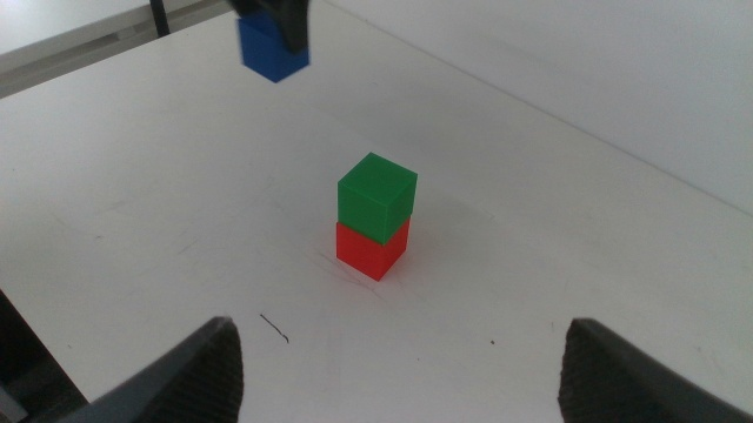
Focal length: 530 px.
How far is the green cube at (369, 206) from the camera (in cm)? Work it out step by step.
Physical size: about 7.0 cm
Edge pixels: (357, 232), (392, 163)
Apparent size = sqrt((392 - 357)^2 + (232 - 163)^2) = 77 px
Depth = focal length * physical size / apparent size = 530 * 7.0 / 77 = 48.2 cm
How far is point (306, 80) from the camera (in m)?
0.748
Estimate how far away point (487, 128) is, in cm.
70.1
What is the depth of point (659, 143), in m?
0.649
